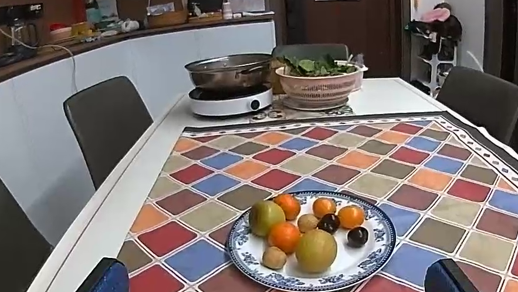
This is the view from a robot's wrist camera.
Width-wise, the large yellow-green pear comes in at 0.05 m.
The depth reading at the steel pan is 0.93 m.
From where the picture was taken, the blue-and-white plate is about 0.40 m away.
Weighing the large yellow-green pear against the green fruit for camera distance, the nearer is the large yellow-green pear.
